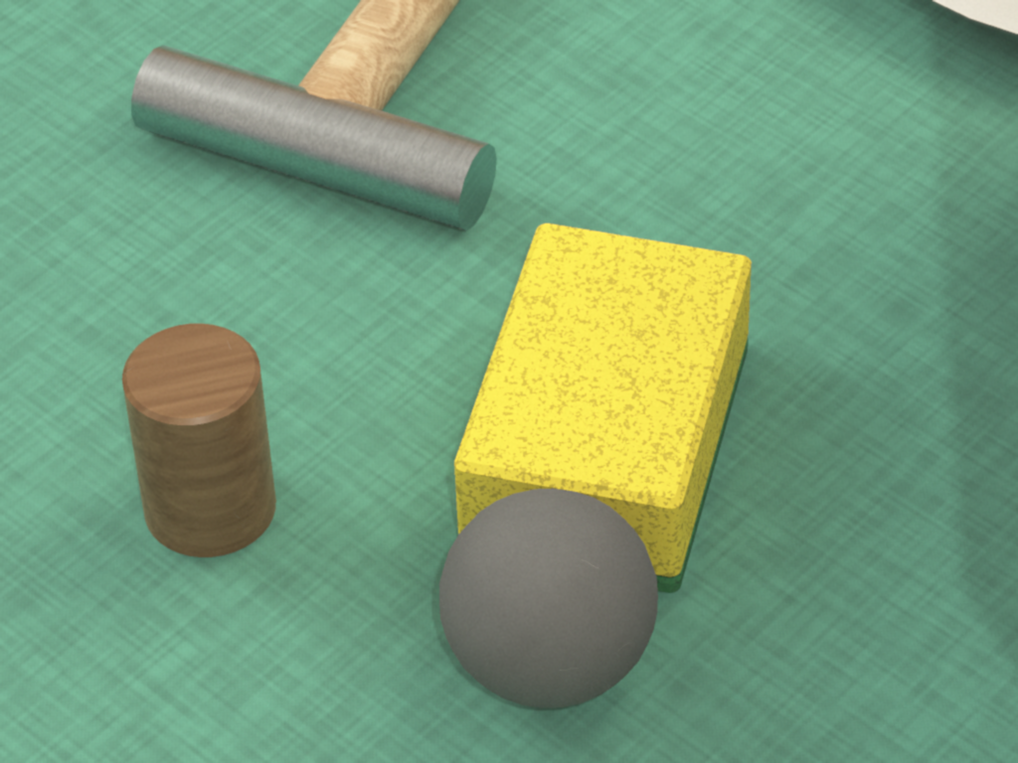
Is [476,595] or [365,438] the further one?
[365,438]

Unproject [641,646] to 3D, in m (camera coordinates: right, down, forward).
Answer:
(0.034, 0.068, 0.847)

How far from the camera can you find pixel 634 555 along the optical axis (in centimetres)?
84.3

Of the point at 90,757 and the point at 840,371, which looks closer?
the point at 90,757

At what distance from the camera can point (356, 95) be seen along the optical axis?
3.270 feet

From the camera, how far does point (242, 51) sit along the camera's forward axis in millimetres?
1044

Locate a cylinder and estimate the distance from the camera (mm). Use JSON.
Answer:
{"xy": [200, 439], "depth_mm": 868}

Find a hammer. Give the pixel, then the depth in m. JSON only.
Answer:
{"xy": [329, 116], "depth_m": 0.984}

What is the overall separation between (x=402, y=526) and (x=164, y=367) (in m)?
0.083

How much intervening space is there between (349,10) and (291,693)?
10.70 inches

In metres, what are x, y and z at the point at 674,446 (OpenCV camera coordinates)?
(0.044, 0.017, 0.877)

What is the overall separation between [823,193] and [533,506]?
0.197 meters

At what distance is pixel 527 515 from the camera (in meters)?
0.840

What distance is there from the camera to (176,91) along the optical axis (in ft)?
3.272

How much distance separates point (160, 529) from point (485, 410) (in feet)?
0.313

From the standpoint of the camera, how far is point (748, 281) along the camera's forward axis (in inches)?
36.39

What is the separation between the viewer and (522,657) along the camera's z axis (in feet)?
2.732

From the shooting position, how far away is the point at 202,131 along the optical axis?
0.998m
